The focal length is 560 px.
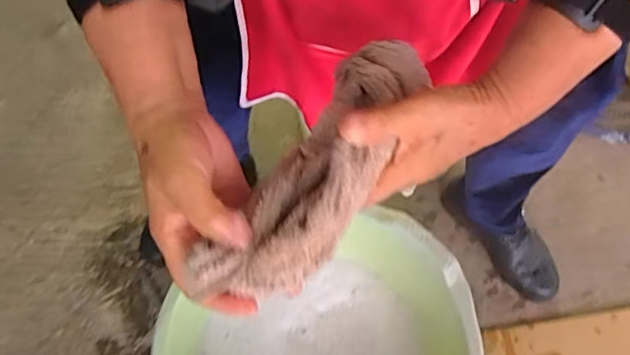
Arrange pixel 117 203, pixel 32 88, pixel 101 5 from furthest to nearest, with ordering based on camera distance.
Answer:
pixel 32 88 → pixel 117 203 → pixel 101 5

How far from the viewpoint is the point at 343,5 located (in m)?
0.551

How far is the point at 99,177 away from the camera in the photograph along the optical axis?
1.028 m

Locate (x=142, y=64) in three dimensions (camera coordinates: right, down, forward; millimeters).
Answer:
(-110, -72, 358)

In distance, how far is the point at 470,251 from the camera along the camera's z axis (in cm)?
97.3

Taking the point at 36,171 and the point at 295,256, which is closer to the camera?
the point at 295,256

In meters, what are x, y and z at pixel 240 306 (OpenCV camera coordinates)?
(-0.044, 0.076, 0.329)

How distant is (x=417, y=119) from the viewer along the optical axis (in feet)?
1.178

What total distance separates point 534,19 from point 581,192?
781mm

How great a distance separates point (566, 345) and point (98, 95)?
96.9 cm

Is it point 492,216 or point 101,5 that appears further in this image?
point 492,216

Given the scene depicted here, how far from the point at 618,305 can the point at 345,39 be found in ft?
2.255

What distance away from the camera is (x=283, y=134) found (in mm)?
1109

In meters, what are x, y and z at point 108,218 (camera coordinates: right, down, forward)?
(-0.363, 0.073, 0.985)

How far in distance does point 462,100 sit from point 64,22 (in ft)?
3.598

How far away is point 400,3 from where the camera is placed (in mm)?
547

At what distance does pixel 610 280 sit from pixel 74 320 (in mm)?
887

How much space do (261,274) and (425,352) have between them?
1.874ft

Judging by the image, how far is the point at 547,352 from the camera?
2.886ft

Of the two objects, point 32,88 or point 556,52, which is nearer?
point 556,52

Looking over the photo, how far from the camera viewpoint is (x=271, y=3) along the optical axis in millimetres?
564

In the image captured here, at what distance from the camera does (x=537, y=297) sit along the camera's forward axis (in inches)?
35.97

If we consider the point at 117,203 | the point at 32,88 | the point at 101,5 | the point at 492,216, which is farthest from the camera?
the point at 32,88
